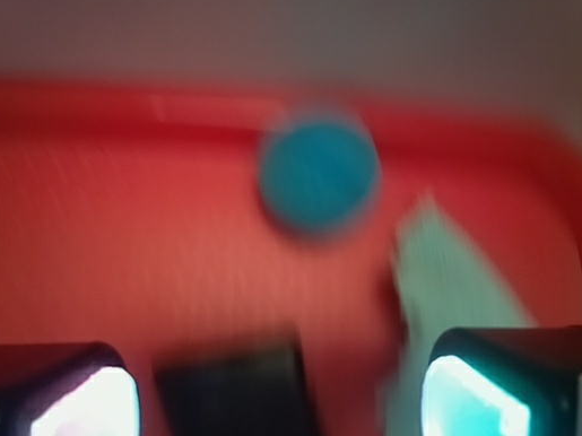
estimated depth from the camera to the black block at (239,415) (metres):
0.114
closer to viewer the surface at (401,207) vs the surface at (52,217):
surface at (52,217)
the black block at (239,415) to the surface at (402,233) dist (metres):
0.090
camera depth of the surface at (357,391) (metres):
0.140
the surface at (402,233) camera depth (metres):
0.150
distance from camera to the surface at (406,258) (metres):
0.145
